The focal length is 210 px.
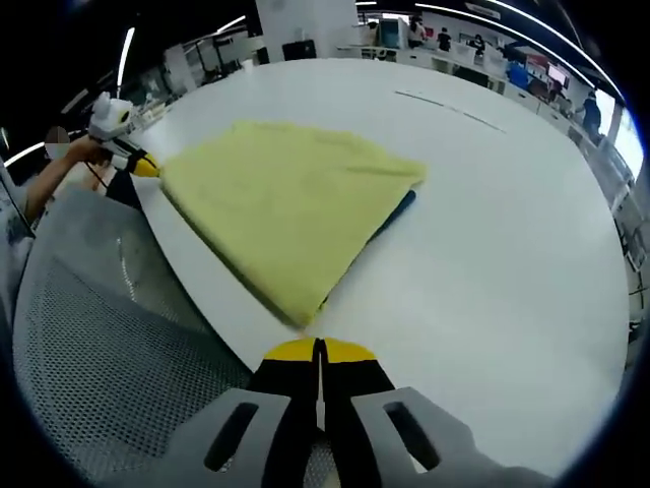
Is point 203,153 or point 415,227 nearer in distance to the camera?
point 415,227

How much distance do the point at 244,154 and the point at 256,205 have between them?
13.0 centimetres

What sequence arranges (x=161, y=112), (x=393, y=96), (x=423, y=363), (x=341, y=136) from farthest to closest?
(x=161, y=112) → (x=393, y=96) → (x=341, y=136) → (x=423, y=363)

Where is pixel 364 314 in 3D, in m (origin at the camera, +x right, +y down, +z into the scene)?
(0.031, 0.050, 0.145)

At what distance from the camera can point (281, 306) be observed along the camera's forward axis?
0.506ft

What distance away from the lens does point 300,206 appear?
21.0cm

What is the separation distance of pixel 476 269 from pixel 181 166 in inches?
17.85

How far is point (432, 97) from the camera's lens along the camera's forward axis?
0.393 metres

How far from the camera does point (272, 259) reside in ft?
0.586

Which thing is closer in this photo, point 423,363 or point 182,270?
point 423,363

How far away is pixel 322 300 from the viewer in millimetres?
153

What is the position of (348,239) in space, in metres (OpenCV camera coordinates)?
(0.023, -0.004, 0.180)

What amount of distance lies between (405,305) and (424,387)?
0.063 meters

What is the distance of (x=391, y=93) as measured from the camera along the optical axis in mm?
407

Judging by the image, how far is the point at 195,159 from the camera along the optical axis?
31.7cm

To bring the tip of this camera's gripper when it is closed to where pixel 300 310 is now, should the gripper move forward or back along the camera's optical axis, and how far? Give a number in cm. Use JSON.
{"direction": "forward", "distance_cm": 2.3}

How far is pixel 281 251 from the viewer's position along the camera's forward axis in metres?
0.182

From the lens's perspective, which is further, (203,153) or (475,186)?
(203,153)

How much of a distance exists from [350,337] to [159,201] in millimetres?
334

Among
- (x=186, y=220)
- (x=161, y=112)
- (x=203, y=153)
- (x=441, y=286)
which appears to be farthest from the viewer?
(x=161, y=112)

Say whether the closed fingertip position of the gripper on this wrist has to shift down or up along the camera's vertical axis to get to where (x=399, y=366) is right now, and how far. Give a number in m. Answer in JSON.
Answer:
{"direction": "down", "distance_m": 0.026}

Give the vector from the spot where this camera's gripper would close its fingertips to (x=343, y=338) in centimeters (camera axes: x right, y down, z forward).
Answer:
(0.4, 0.9, 1.0)

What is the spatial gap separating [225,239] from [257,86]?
2.345 ft

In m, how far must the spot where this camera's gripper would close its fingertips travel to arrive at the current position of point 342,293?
0.034

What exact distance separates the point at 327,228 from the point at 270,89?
23.87 inches

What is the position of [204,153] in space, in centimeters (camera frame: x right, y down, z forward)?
(-21.0, -16.5, 32.3)

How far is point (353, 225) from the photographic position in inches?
7.43
